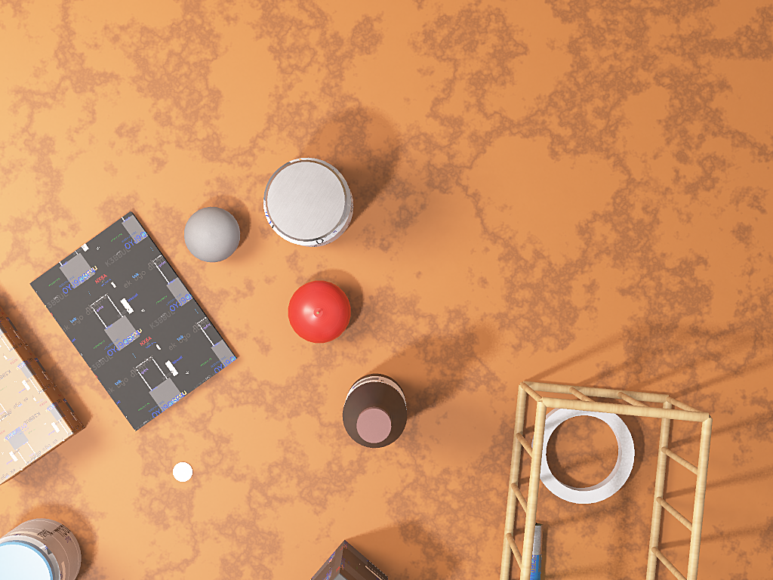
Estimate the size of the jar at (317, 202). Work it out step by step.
Real span ≈ 8.4 cm
Edges: (263, 202), (352, 202)
Span in the image = 352 - 263 = 89 px
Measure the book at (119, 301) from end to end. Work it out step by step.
Real span ≈ 18.3 cm
Edges: (80, 247), (186, 394)
Span in the image = √((186 - 80)² + (394 - 247)²) = 181 px
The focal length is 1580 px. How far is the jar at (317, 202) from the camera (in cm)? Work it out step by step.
Depth = focal length × real span / span in the image = 1580 × 8.4 / 89 = 149.1 cm
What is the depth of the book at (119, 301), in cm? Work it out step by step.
Depth = focal length × real span / span in the image = 1580 × 18.3 / 181 = 159.7 cm
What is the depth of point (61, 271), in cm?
158.6
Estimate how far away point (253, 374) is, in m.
1.598
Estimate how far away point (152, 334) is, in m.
1.587
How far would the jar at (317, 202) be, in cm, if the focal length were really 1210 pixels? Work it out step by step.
Depth = focal length × real span / span in the image = 1210 × 8.4 / 89 = 114.2 cm
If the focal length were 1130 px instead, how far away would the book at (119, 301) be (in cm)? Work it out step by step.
Depth = focal length × real span / span in the image = 1130 × 18.3 / 181 = 114.2 cm
